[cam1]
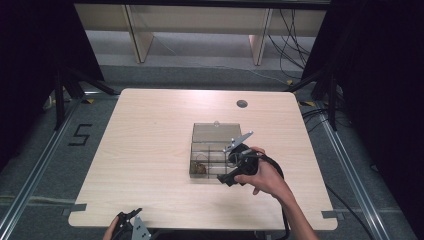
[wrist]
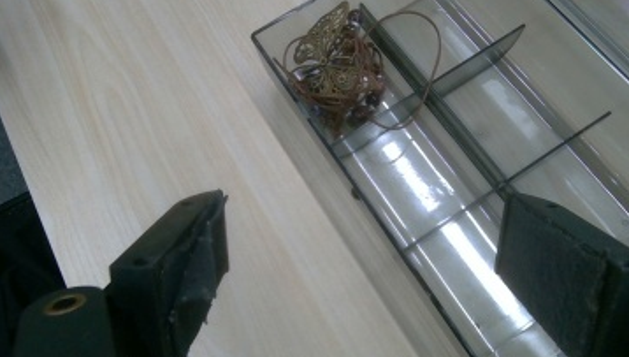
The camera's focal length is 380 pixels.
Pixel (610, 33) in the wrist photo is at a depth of twenty centimetres.
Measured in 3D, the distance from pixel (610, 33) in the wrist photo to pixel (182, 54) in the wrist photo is twenty-five centimetres.
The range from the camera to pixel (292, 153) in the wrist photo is twenty-one centimetres.
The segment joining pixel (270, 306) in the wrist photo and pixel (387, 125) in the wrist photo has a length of eleven centimetres.
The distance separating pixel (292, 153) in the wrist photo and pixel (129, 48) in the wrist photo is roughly thirteen centimetres.
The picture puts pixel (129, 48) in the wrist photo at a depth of twenty-four centimetres.
